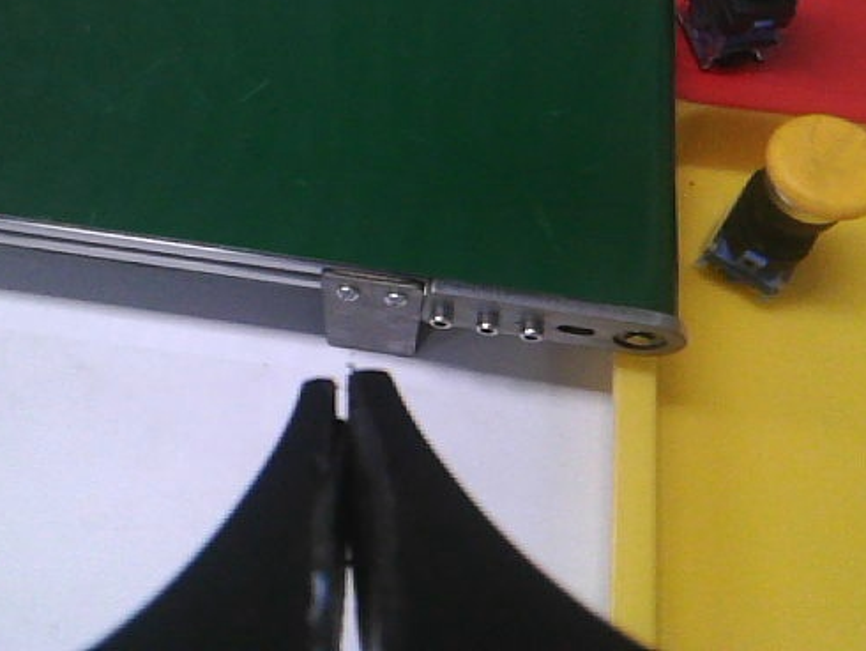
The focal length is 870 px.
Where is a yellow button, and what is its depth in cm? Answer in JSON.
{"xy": [829, 172], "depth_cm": 28.0}
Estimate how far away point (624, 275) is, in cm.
27.2
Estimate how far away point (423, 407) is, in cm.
32.4
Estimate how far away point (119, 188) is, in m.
0.286
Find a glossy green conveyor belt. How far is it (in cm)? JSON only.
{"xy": [405, 94], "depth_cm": 30.2}
